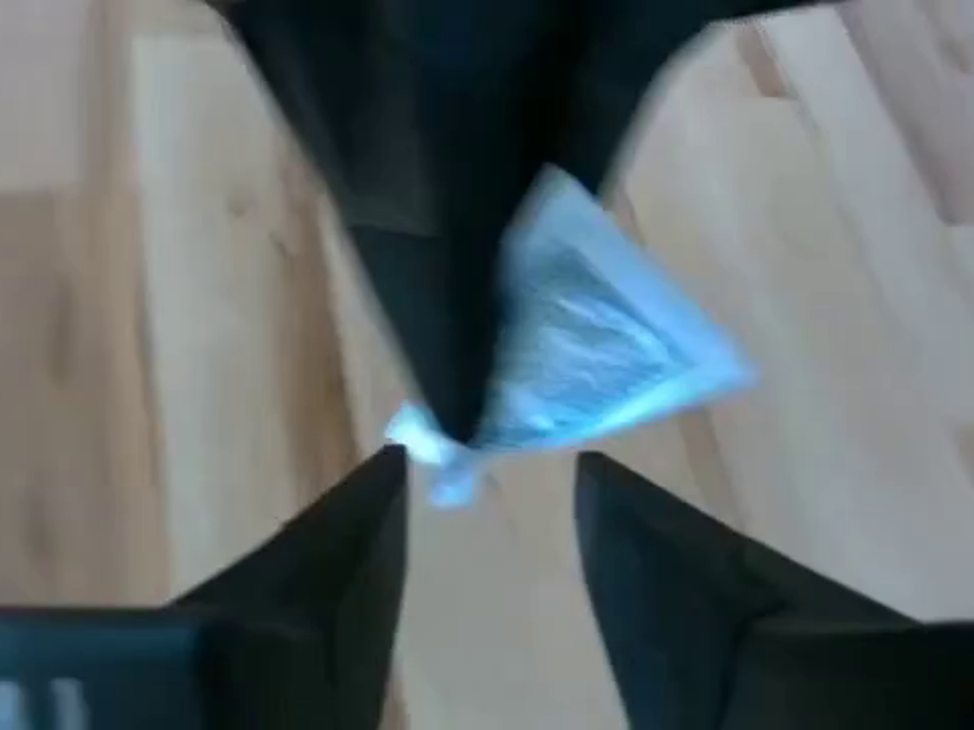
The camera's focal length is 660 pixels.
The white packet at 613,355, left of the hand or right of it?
Confirmed: right.
